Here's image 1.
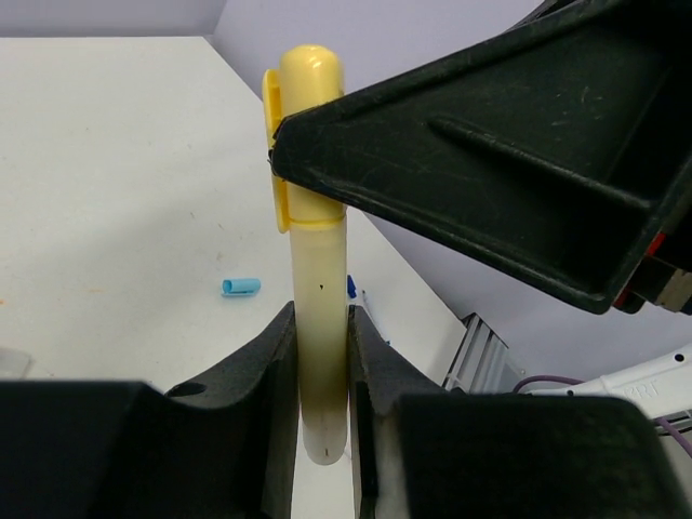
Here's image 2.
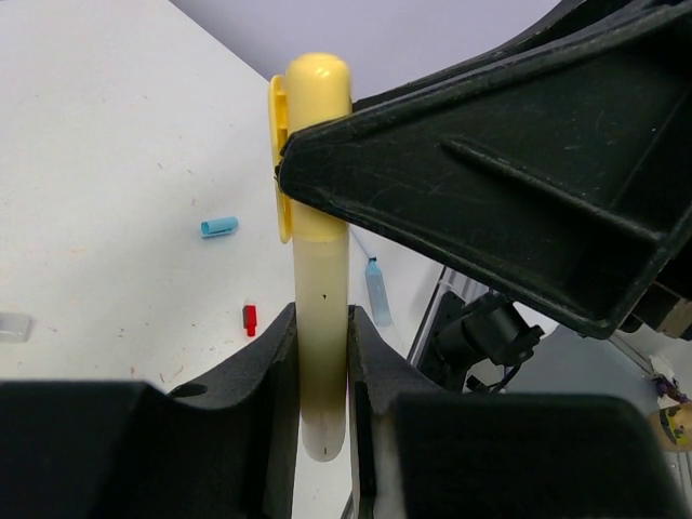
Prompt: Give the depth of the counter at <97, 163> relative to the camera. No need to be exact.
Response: The photo places the counter at <97, 163> at a depth of 485 millimeters.

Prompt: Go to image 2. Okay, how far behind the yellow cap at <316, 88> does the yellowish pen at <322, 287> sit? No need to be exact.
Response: Relative to the camera, the yellowish pen at <322, 287> is deeper than the yellow cap at <316, 88> by 20 millimeters.

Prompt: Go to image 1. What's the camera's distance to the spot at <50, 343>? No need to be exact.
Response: The z-distance from the camera to the spot at <50, 343> is 355 millimeters.

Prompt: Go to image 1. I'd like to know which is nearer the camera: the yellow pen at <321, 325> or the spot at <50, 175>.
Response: Of the yellow pen at <321, 325> and the spot at <50, 175>, the lower depth value goes to the yellow pen at <321, 325>.

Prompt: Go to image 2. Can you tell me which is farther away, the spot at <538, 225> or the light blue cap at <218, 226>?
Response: Of the spot at <538, 225> and the light blue cap at <218, 226>, the more distant from the viewpoint is the light blue cap at <218, 226>.

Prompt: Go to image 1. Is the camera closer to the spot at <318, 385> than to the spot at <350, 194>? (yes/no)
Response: no

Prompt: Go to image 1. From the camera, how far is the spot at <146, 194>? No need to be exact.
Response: The camera sees the spot at <146, 194> at a depth of 494 millimeters.

